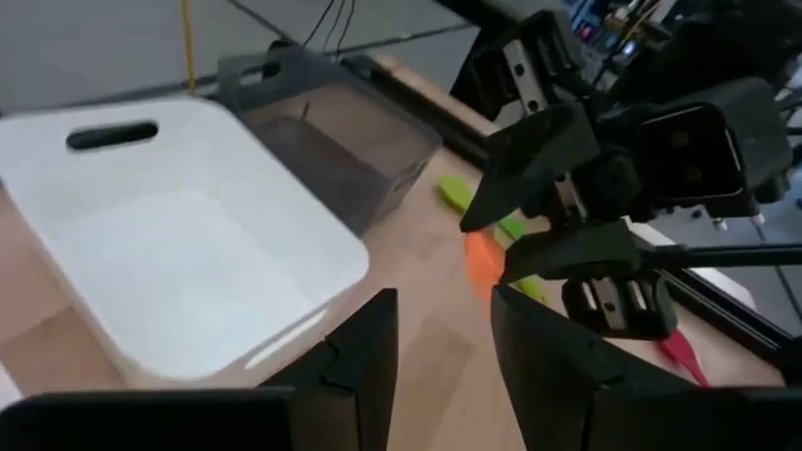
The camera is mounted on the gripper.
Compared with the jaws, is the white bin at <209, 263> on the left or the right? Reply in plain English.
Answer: Horizontally, the white bin at <209, 263> is offset from the gripper to the left.
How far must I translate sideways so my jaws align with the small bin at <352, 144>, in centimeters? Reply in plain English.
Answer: In the left-right direction, the small bin at <352, 144> is displaced from the claw by 7.3 cm to the left.
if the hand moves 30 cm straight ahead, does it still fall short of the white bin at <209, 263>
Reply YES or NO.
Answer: NO
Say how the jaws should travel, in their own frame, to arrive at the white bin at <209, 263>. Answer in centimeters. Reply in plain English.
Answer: In the tool frame, the offset from the fingertips to the white bin at <209, 263> is 15.5 cm to the left, 7.1 cm down and 17.6 cm forward.
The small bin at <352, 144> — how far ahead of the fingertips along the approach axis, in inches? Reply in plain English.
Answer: Along where the gripper points, the separation between its tips and the small bin at <352, 144> is 15.2 in.
